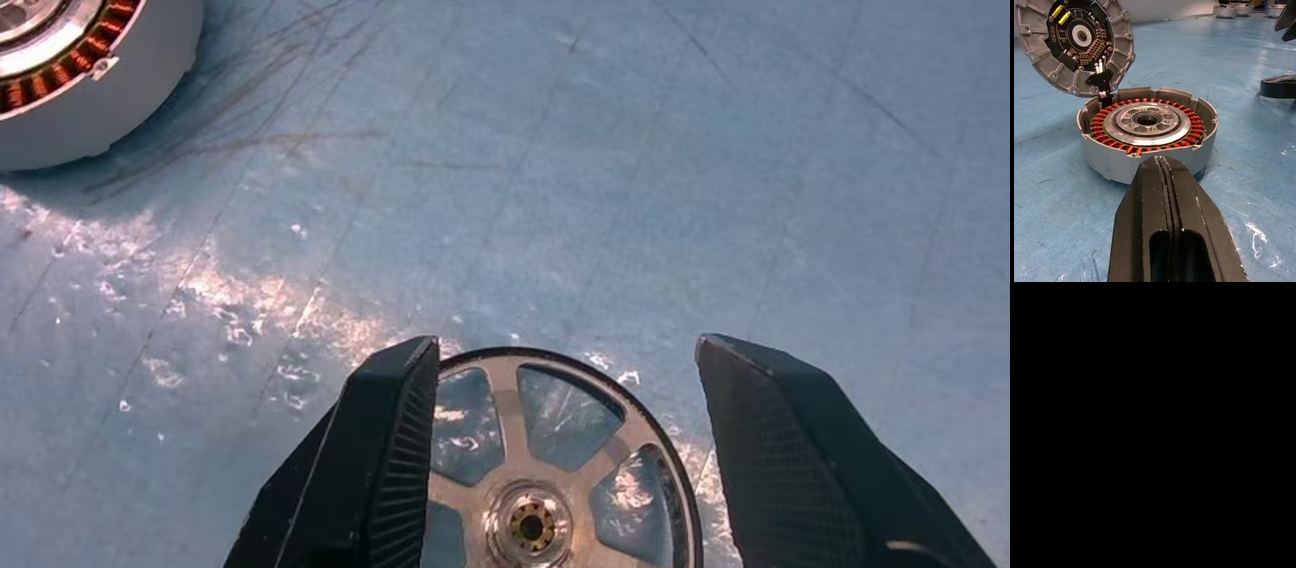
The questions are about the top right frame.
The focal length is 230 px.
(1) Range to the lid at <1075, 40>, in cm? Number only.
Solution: 16.3
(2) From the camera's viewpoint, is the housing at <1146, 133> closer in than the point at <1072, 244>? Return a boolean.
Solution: False
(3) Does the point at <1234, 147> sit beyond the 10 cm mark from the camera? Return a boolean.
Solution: True
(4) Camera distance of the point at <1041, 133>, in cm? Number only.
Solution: 19.2
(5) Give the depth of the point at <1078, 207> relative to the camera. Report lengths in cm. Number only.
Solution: 12.8
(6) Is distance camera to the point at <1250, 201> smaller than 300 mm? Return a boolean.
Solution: True
